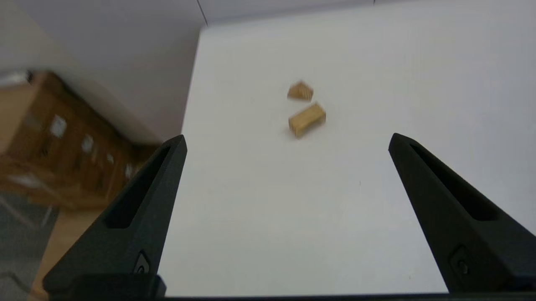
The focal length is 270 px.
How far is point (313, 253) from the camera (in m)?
0.390
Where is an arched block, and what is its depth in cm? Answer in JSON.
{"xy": [307, 119], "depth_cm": 45.8}
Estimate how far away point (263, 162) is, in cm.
46.9
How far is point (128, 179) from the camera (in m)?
1.315
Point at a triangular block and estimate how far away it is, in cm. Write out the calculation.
Location: (301, 90)
Opposite edges: (289, 88), (312, 92)
Size in the image = √((312 − 289)² + (92 − 88)²) = 23 px
Physical size ≈ 4.5 cm
Distance from the camera = focal length × physical size ÷ size in the image = 270 × 4.5 ÷ 23 = 52.8 cm
